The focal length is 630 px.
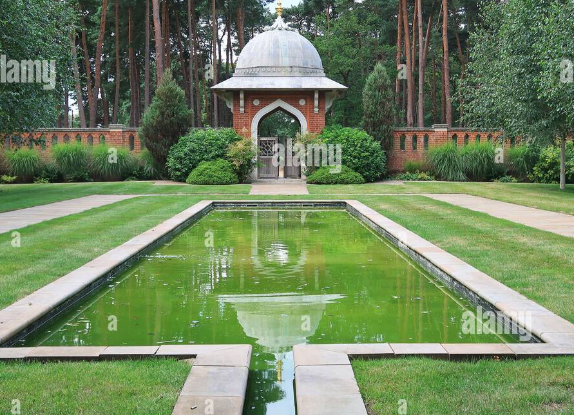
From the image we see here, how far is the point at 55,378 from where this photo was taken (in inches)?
162

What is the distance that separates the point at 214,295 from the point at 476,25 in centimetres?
2433

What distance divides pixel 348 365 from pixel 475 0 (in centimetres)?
3823

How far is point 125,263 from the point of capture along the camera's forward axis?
856 centimetres

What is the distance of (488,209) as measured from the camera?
15108 mm

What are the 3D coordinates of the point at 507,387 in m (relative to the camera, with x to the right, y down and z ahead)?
(1.35, 1.10, 3.86)

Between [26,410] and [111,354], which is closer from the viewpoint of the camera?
[26,410]

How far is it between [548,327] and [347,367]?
1875 millimetres

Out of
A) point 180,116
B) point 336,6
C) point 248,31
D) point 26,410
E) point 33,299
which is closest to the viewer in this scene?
point 26,410

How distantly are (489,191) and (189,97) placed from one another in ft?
101

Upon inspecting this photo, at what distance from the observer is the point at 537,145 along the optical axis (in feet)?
70.3

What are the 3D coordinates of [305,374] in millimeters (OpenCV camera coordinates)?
(123, 1088, 4159)

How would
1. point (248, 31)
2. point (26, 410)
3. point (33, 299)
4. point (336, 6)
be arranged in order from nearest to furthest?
point (26, 410) → point (33, 299) → point (336, 6) → point (248, 31)

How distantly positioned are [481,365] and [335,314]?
2.15 meters

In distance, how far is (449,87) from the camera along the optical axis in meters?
39.9

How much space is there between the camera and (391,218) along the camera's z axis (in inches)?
526

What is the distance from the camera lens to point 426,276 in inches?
318

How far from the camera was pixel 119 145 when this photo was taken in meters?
28.7

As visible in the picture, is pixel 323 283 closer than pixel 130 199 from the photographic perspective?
Yes

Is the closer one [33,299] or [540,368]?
[540,368]

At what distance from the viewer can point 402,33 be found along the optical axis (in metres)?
41.8

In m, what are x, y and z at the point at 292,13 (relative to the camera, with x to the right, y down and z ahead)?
(0.41, -15.17, 48.93)

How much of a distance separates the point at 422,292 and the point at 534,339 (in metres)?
2.29
